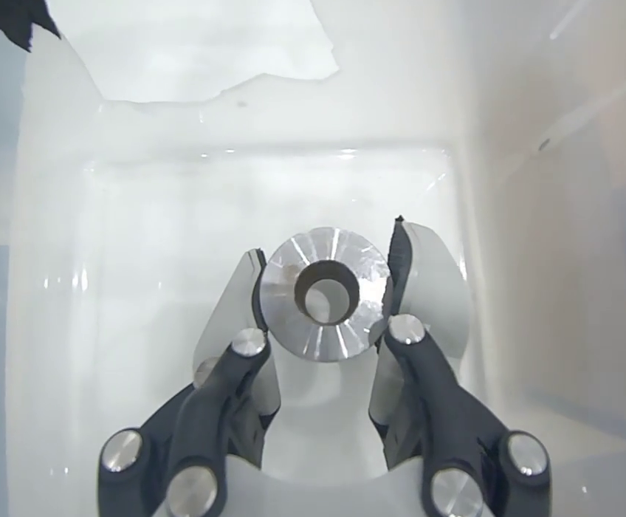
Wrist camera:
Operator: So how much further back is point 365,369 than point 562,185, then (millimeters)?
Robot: 54 millimetres.
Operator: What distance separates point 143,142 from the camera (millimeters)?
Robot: Around 159 millimetres.
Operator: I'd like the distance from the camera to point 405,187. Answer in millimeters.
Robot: I'd say 159 millimetres.
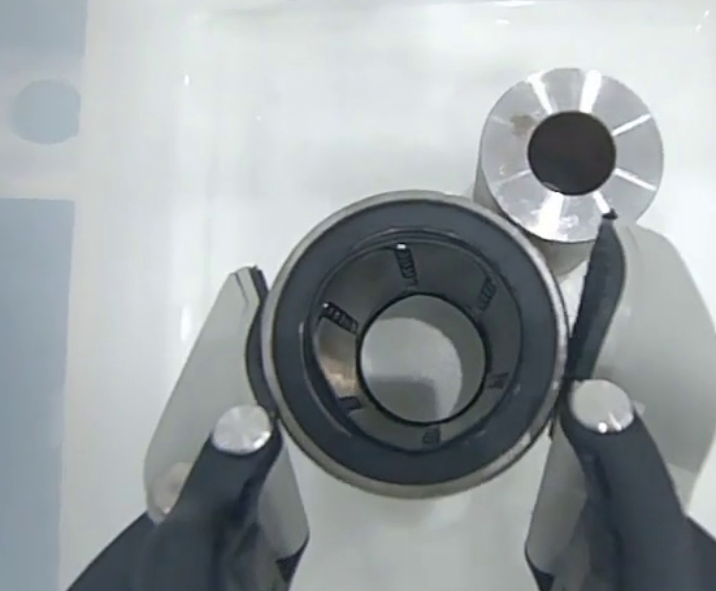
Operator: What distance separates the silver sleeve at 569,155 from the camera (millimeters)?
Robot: Around 122 millimetres.
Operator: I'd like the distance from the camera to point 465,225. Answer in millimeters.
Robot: I'd say 106 millimetres.
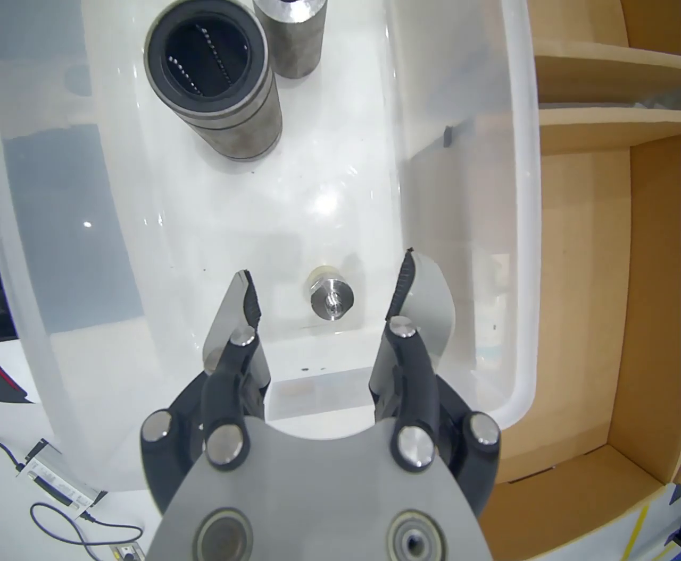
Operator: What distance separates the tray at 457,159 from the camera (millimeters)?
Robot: Around 122 millimetres.
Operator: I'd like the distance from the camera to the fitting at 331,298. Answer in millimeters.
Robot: I'd say 145 millimetres.
